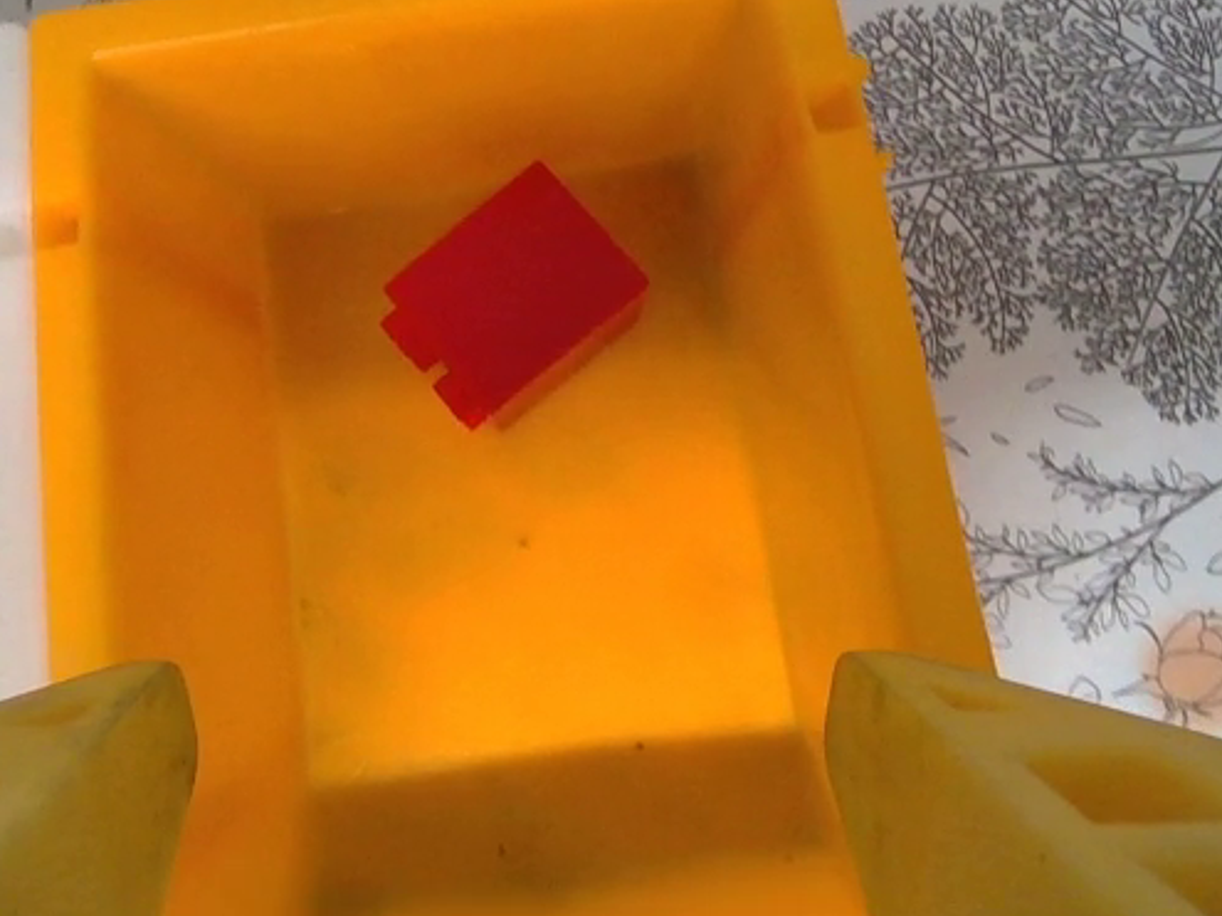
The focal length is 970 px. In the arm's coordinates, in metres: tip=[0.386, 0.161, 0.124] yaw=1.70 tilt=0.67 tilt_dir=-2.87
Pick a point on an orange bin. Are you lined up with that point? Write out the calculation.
Orange bin: at (882, 386)
Going straight down, the gripper lands at: (562, 625)
Error right in the image ≈ 0.047 m
Error up in the image ≈ 0.035 m
Image right, in the arm's axes = (cos(yaw), sin(yaw)) = (cos(1.70), sin(1.70)) = (-0.129, 0.992)
Image up, in the arm's axes = (-sin(yaw), cos(yaw)) = (-0.992, -0.129)
Move = error right × image right + error up × image up = 0.047 × (-0.129, 0.992) + 0.035 × (-0.992, -0.129) = (-0.041, 0.042) m
Goal = tip + move = (0.386, 0.161) + (-0.041, 0.042) = (0.345, 0.203) m
Distance to move = √((-0.041)² + 0.042²) = 0.059 m
Lined up (within 0.02 m)? 0.059 ≥ 0.02, so no
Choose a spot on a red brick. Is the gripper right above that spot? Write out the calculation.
Red brick: at (517, 292)
Going straight down, the gripper lands at: (562, 625)
Error right in the image ≈ -0.004 m
Error up in the image ≈ 0.061 m
Image right, in the arm's axes = (cos(yaw), sin(yaw)) = (cos(1.70), sin(1.70)) = (-0.129, 0.992)
Image up, in the arm's axes = (-sin(yaw), cos(yaw)) = (-0.992, -0.129)
Move = error right × image right + error up × image up = -0.004 × (-0.129, 0.992) + 0.061 × (-0.992, -0.129) = (-0.060, -0.012) m
Goal = tip + move = (0.386, 0.161) + (-0.060, -0.012) = (0.326, 0.149) m
Distance to move = √((-0.060)² + (-0.012)²) = 0.061 m
Lined up (within 0.02 m)? 0.061 ≥ 0.02, so no
